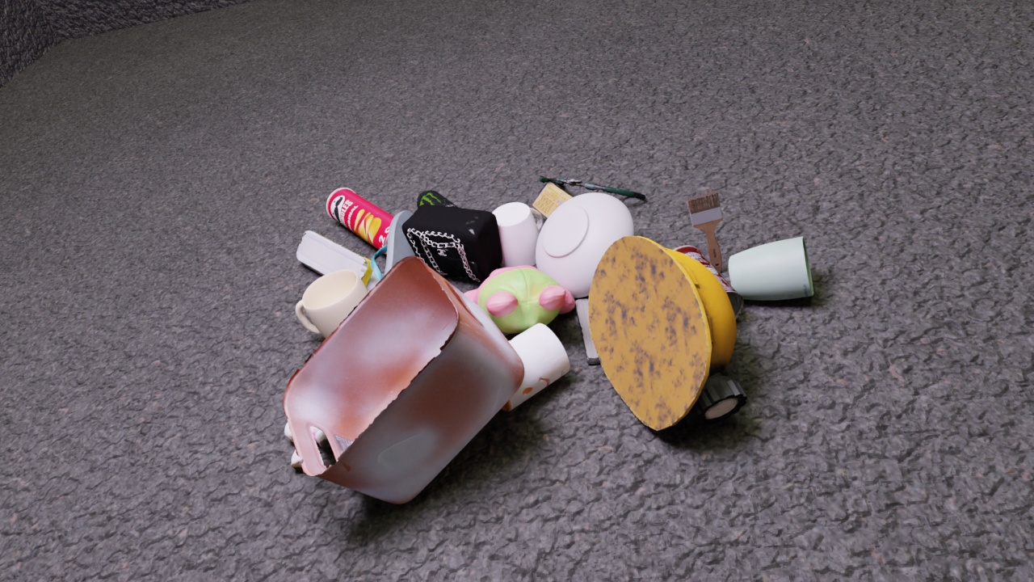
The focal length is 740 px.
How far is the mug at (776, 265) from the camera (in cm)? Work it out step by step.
Edges: (728, 269), (810, 270)
True size parallel to the image plane ≈ 11.9 cm
Size in the image = √((810 - 728)² + (270 - 269)²) = 82 px
Depth = focal length × true size / size in the image = 740 × 11.9 / 82 = 107.4 cm
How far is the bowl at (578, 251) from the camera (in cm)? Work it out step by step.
Edges: (612, 195), (551, 277)
True size parallel to the image plane ≈ 15.9 cm
Size in the image = √((612 - 551)² + (277 - 195)²) = 102 px
Depth = focal length × true size / size in the image = 740 × 15.9 / 102 = 115.4 cm
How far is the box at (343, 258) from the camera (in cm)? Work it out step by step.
Edges: (299, 243), (377, 282)
True size parallel to the image plane ≈ 15.7 cm
Size in the image = √((377 - 299)² + (282 - 243)²) = 87 px
Depth = focal length × true size / size in the image = 740 × 15.7 / 87 = 133.5 cm
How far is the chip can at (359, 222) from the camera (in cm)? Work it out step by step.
Edges: (328, 196), (388, 234)
True size parallel to the image plane ≈ 13.4 cm
Size in the image = √((388 - 328)² + (234 - 196)²) = 71 px
Depth = focal length × true size / size in the image = 740 × 13.4 / 71 = 139.7 cm
